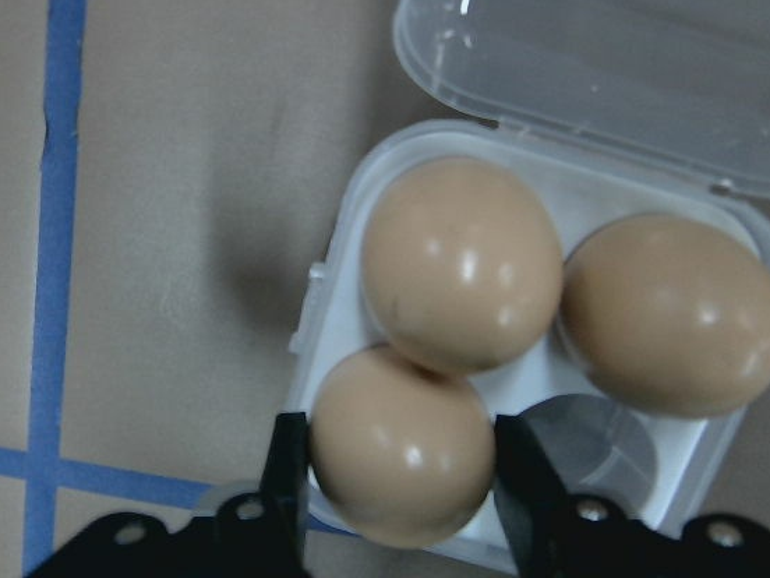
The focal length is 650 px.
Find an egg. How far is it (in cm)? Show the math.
Location: (401, 462)
Edges: (311, 415), (487, 490)
Apparent size = sqrt((487 - 311)^2 + (490 - 415)^2) = 191 px
Actual size: about 3.9 cm
Depth = focal length * actual size / apparent size = 650 * 3.9 / 191 = 13.3 cm
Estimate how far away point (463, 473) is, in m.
0.128
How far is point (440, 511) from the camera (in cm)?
12.7
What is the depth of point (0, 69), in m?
0.175
